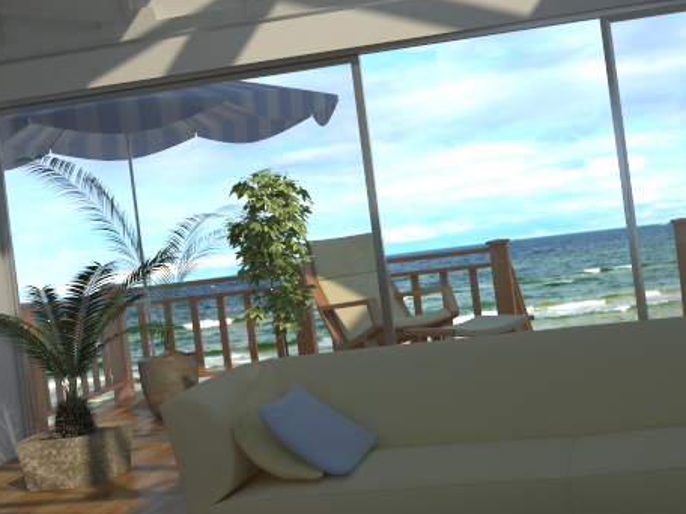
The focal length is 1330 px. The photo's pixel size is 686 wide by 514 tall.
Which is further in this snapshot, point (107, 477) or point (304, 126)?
point (304, 126)

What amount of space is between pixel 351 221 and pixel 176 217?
99cm

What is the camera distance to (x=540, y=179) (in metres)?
13.4

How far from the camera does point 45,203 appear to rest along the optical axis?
7.55m

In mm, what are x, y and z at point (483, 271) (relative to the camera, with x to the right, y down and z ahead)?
(1418, 139, 13534)

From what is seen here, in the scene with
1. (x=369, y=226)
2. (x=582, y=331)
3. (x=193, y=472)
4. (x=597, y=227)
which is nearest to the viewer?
(x=193, y=472)

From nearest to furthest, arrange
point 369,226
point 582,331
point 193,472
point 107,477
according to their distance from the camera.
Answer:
point 193,472 < point 582,331 < point 107,477 < point 369,226

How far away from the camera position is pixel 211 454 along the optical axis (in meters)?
4.08

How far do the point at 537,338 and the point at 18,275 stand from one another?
155 inches

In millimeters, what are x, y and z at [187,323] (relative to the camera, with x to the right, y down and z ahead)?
(-865, 370, 7414)

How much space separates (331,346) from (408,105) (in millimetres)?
6610

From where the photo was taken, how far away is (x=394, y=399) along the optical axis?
15.1 feet

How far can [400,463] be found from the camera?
13.6 ft

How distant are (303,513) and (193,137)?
370cm

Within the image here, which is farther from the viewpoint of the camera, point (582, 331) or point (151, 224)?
point (151, 224)

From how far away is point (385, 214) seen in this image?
44.4ft

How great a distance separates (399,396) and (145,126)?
332 centimetres

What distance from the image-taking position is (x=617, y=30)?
6770 mm

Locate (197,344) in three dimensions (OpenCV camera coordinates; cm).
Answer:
(-81, 49, 741)

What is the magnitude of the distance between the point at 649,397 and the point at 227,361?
3.40m

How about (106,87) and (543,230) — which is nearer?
(106,87)

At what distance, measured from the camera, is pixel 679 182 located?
22.2ft

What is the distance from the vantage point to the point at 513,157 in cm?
1345
